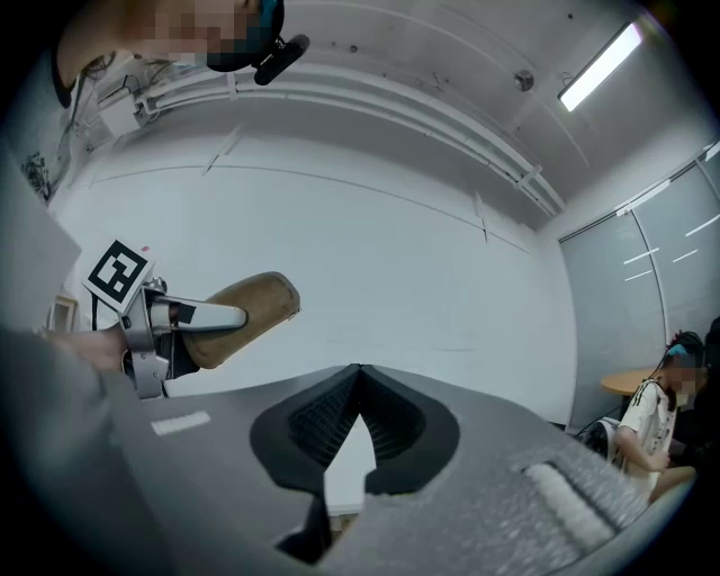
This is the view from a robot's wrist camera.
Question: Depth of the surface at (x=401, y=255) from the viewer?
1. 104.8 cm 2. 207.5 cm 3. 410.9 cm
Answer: 1

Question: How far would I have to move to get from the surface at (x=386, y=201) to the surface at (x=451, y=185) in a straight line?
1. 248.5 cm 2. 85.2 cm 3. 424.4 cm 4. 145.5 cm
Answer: 2

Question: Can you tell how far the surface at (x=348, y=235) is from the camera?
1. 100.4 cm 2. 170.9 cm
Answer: 1

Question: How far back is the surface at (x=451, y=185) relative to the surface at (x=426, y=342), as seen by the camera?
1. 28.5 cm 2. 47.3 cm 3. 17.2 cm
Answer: 2

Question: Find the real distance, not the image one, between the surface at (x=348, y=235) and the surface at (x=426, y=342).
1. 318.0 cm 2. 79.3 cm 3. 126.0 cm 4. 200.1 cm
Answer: 2

